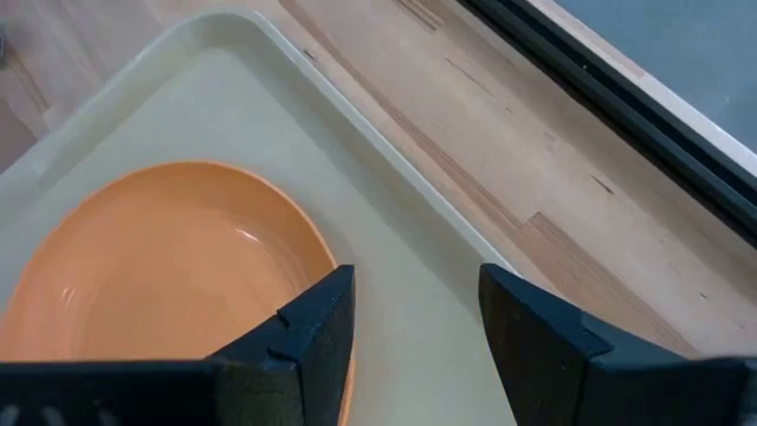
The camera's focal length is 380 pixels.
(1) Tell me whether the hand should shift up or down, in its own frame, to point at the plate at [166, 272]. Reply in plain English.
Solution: Move the gripper down.
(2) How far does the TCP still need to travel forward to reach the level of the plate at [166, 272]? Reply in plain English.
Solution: It's 14.4 centimetres.
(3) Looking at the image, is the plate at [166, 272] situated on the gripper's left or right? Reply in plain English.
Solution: Left.
